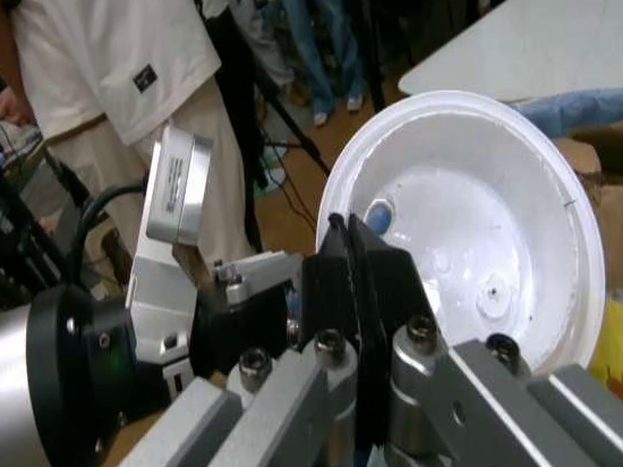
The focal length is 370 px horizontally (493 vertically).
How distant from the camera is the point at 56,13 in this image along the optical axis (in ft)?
2.637

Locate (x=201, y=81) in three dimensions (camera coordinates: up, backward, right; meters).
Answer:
(0.283, -0.906, -0.273)

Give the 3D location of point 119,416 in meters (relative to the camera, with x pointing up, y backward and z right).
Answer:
(-0.079, -0.208, -0.111)

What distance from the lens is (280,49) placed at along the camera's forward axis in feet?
9.797

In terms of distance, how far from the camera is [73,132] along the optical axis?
39.20 inches

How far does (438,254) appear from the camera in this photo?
6.24 inches

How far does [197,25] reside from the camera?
0.903 m

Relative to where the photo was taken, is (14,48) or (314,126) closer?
(14,48)

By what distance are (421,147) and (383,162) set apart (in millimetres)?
17

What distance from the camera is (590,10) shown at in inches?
17.03

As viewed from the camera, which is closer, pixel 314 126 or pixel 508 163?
pixel 508 163

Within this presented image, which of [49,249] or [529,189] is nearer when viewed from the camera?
[529,189]

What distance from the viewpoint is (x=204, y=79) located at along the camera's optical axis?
91.2 centimetres

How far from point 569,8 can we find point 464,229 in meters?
0.448

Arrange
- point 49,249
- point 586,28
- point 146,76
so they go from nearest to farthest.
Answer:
point 586,28
point 146,76
point 49,249

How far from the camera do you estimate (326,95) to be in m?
2.529

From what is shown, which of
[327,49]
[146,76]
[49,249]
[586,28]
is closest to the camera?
[586,28]

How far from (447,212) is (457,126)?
28 millimetres

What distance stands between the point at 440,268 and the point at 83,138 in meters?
1.115

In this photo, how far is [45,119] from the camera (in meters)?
0.963

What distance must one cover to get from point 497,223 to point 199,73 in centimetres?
88.0

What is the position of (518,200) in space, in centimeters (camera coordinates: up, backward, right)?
(1.0, -15.3, 8.6)

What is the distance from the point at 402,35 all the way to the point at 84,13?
1.921 meters
